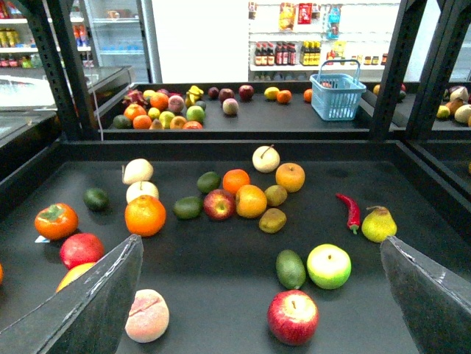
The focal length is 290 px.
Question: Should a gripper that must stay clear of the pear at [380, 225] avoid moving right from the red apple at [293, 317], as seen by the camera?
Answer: Yes.

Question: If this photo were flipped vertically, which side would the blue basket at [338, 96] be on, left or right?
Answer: Right.

